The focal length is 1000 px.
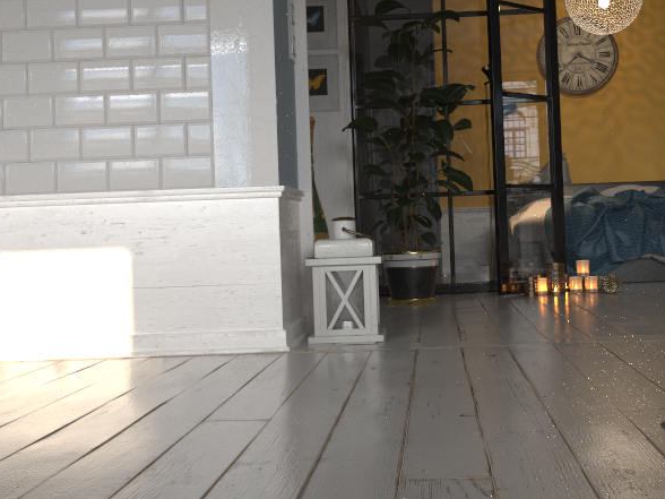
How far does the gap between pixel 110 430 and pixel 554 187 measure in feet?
14.5

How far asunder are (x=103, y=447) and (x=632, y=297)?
400 centimetres

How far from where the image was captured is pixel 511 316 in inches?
183

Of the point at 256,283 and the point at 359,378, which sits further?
the point at 256,283

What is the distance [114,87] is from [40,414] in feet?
4.91

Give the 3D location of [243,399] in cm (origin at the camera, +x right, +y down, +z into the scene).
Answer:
(-23, 38, 262)

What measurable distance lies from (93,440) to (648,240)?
5.14m

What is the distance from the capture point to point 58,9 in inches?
145

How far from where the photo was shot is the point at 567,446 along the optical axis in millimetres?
1895

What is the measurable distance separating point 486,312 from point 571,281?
1.22 metres

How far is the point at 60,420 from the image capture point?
2.46 metres

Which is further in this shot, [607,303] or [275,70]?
[607,303]

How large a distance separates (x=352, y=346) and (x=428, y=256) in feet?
6.58

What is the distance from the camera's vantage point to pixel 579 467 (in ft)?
5.67

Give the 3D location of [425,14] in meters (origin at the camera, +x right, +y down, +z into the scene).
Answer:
(0.60, -1.51, 6.33)

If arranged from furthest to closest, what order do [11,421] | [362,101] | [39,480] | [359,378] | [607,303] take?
1. [362,101]
2. [607,303]
3. [359,378]
4. [11,421]
5. [39,480]

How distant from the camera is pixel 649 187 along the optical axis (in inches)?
315

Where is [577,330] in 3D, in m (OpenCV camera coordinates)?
(0.96, 0.32, 3.89)

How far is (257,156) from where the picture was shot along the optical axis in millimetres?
3620

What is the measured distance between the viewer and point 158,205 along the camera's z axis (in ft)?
12.1

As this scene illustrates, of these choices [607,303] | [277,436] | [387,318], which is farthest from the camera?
[607,303]

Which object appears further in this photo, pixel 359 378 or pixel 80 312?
pixel 80 312

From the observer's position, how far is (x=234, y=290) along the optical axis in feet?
12.0
